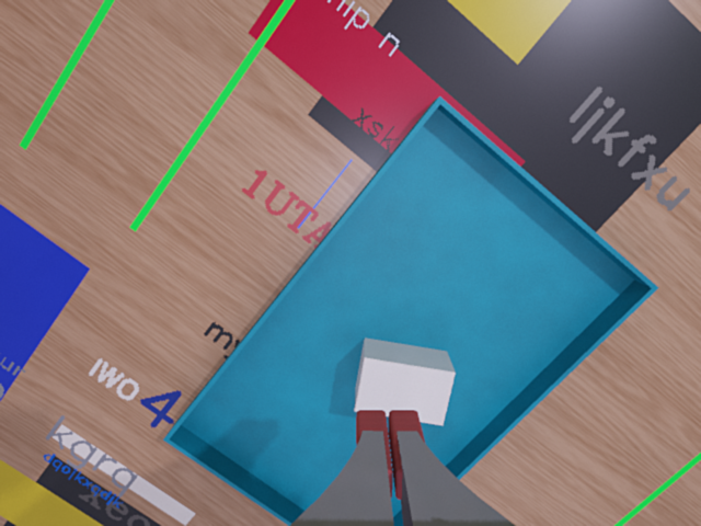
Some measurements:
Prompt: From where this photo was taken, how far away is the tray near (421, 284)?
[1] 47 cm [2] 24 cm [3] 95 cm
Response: 2

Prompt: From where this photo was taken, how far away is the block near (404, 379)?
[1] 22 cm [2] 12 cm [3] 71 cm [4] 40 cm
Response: 1

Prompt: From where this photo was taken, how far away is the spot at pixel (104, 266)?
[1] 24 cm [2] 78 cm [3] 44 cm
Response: 1

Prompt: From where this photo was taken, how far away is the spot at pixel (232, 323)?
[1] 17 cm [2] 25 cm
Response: 2

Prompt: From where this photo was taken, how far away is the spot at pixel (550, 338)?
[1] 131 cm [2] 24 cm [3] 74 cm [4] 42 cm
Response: 2

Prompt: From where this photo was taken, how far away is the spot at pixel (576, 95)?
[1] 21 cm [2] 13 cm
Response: 1

